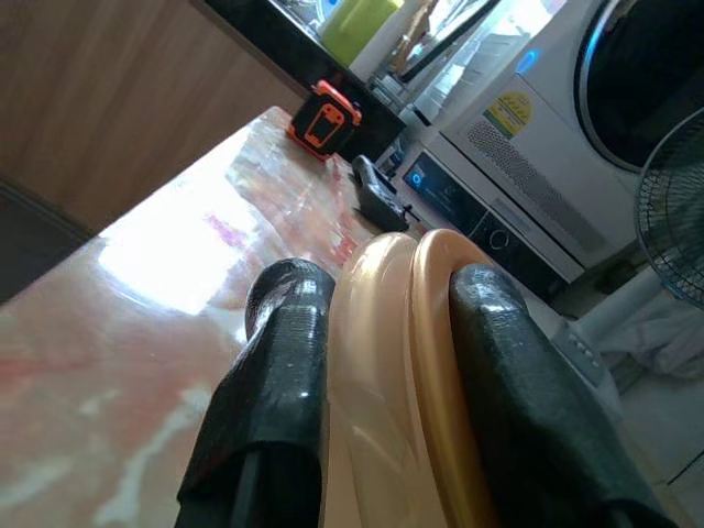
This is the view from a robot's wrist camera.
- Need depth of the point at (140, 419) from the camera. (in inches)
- 6.9 inches.
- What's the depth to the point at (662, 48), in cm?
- 87.0 centimeters.
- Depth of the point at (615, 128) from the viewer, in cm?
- 91.1 centimeters.
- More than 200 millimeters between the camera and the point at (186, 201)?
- Yes.
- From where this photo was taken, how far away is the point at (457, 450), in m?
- 0.060 meters.
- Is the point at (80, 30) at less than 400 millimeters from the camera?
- No.
